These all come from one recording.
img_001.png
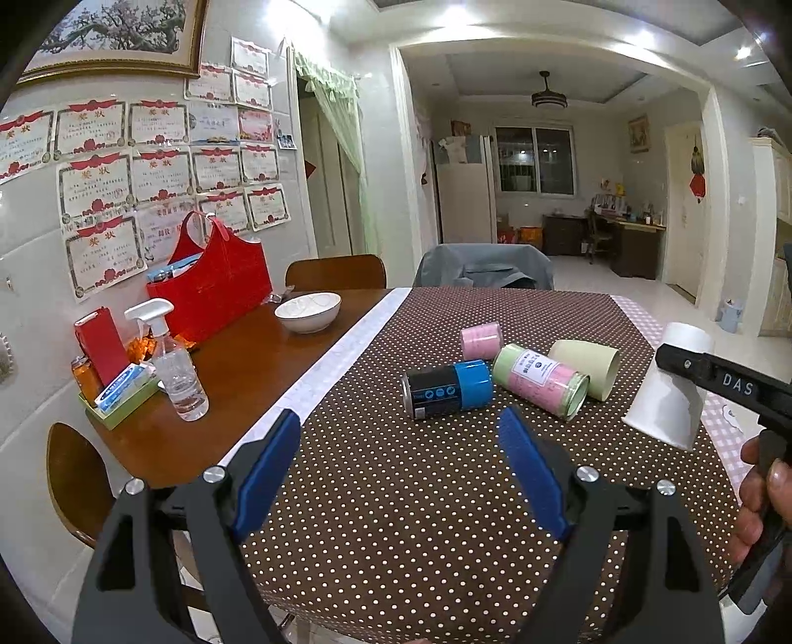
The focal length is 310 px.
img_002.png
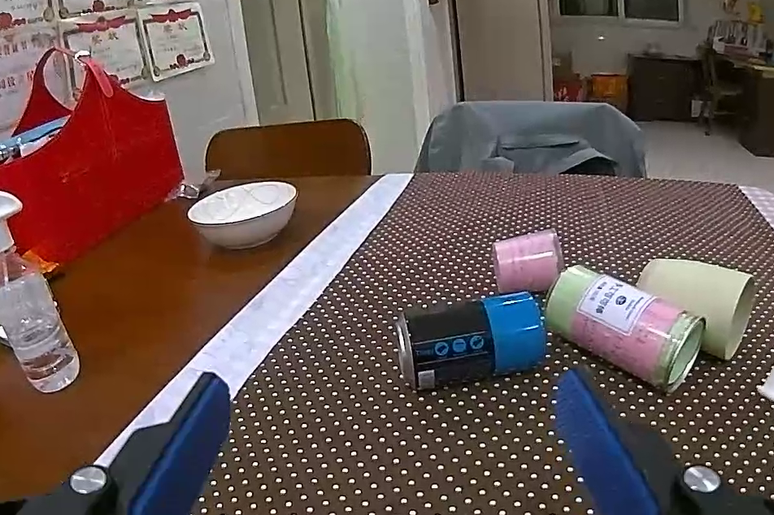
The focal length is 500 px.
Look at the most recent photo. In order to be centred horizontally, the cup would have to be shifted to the left.
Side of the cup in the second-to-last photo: right.
